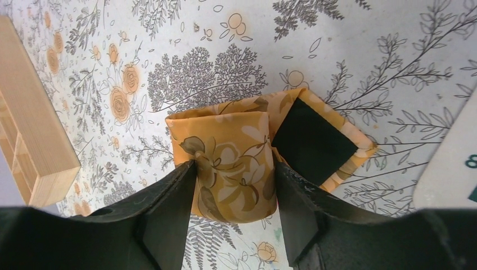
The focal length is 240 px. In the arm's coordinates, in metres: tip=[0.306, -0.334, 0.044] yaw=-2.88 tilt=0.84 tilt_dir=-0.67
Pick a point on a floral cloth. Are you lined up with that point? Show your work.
Floral cloth: pixel (223, 133)
Going straight down, the gripper lands at: (236, 168)
Offset right in the image ≈ 0.008 m (as if seen from straight overhead; perspective puts the point's pixel left of the landing spot)
Offset up in the image ≈ 0.026 m
Image right, in the arm's axes = (cos(yaw), sin(yaw)) = (cos(-2.88), sin(-2.88)) = (-0.966, -0.259)
Image up, in the arm's axes = (-sin(yaw), cos(yaw)) = (0.259, -0.966)
Move = offset right × image right + offset up × image up = 0.008 × (-0.966, -0.259) + 0.026 × (0.259, -0.966) = (-0.001, -0.027) m
Goal = tip + move = (0.306, -0.334) + (-0.001, -0.027) = (0.305, -0.361) m
Distance to move = √((-0.001)² + (-0.027)²) = 0.027 m
Lined up (within 0.02 m)? 0.027 ≥ 0.02, so no
